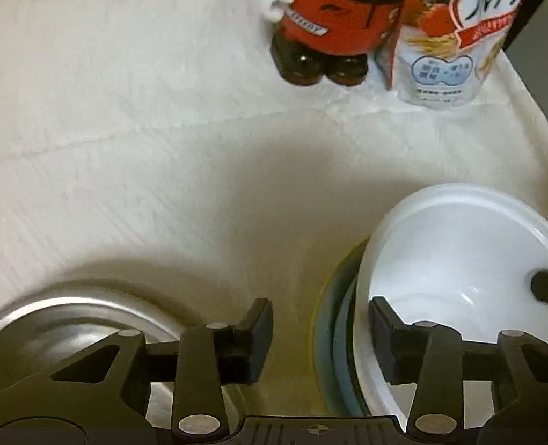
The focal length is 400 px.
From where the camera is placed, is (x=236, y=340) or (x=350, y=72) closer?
(x=236, y=340)

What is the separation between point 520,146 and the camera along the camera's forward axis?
36.6 cm

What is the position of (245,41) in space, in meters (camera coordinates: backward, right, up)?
(-0.346, -0.029, 0.167)

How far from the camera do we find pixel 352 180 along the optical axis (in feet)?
1.034

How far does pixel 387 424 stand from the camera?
0.060m

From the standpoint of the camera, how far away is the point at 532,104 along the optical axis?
35.6 cm

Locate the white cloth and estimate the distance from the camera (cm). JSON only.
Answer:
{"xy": [101, 125], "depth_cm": 29.0}

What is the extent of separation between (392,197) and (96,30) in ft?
0.919

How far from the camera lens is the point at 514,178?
34.6 cm

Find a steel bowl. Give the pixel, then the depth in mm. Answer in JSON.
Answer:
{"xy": [64, 324], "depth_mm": 198}

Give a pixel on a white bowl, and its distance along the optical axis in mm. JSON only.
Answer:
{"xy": [455, 254], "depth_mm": 195}

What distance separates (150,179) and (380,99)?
0.728ft

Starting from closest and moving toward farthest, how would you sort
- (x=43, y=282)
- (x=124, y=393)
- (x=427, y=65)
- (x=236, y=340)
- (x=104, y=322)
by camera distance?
(x=124, y=393) < (x=236, y=340) < (x=104, y=322) < (x=43, y=282) < (x=427, y=65)

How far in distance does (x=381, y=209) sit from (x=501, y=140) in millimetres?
177

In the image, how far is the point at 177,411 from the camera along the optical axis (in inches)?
2.61

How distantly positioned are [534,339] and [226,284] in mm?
209

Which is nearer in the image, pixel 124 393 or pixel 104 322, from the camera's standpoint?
pixel 124 393

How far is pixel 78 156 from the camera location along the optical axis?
0.917 ft

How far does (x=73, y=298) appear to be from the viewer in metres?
0.189

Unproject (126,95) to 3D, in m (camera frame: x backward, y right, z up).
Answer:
(-0.301, -0.122, 0.101)
